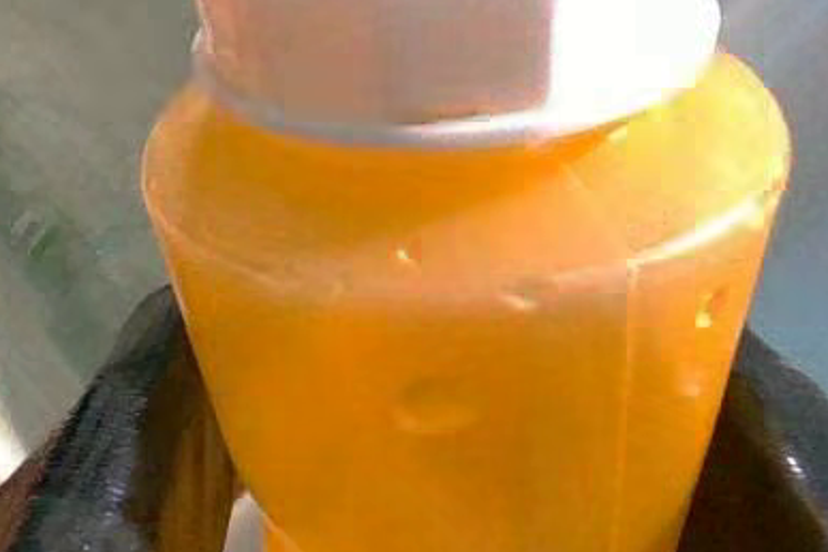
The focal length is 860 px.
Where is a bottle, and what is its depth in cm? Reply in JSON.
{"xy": [465, 174], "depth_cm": 5.6}
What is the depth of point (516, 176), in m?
0.056
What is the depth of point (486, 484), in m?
0.062
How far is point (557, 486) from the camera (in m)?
0.062
